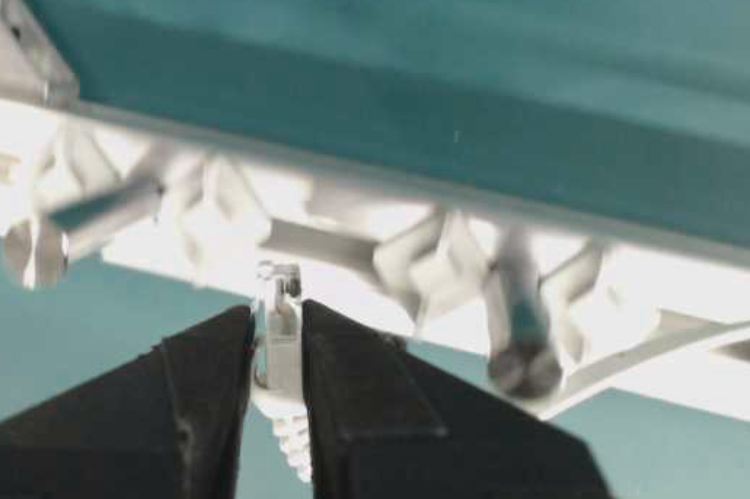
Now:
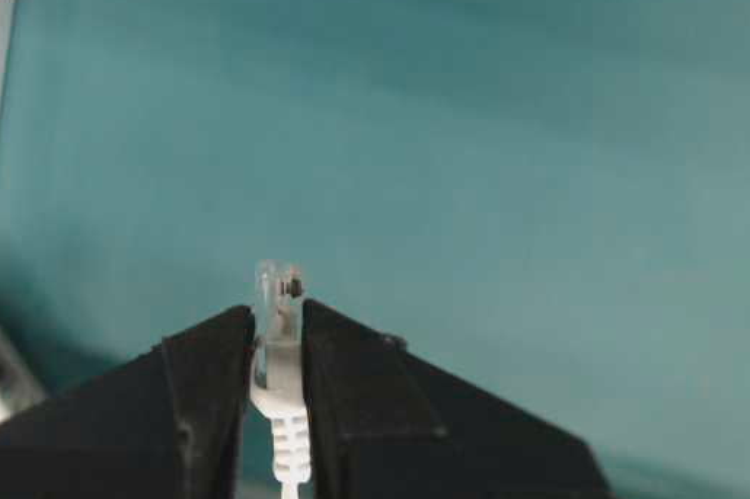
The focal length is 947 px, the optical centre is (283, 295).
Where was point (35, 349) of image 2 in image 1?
[53, 18]
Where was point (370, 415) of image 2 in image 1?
on the gripper
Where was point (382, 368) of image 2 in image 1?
on the gripper
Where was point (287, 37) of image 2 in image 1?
out of view
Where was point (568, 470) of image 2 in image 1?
on the gripper
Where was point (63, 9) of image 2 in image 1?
out of view
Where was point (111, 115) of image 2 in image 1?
out of view
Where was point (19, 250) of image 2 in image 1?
out of view
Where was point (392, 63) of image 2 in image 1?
out of view
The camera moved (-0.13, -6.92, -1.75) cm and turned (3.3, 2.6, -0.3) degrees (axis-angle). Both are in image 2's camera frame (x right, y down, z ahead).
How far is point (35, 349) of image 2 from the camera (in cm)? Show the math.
In image 1: (53, 18)
Lens distortion: small
Without the rotation = (53, 18) rotated by (-3.3, -2.6, 0.3) degrees = (12, 72)
Shift in y = 72 - 349 = -277 px
Pixels from centre = 72 - 295 = -223 px
Depth = (focal length · move down - pixels from centre · move ahead) / shift = (947 · (-6.92) - (-223) · (-1.75)) / (-277) = (-6553.24 - 390.25) / (-277) = -6943.49 / (-277) = 25.1 cm
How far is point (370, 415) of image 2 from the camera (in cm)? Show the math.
In image 1: it moves with the camera, so can't triangulate
Depth ≈ 9.6 cm
